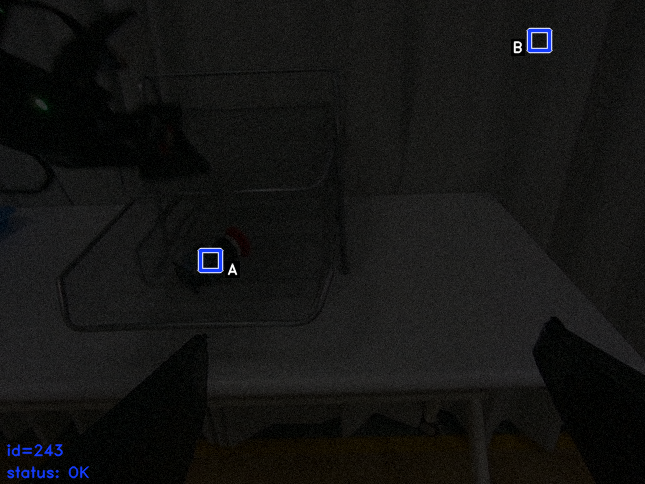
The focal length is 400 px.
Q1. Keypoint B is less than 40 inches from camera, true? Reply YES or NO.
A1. YES

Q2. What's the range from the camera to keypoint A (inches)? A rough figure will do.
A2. Approx. 16 inches

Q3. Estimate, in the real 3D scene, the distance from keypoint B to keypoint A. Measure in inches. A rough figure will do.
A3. Approx. 24 inches

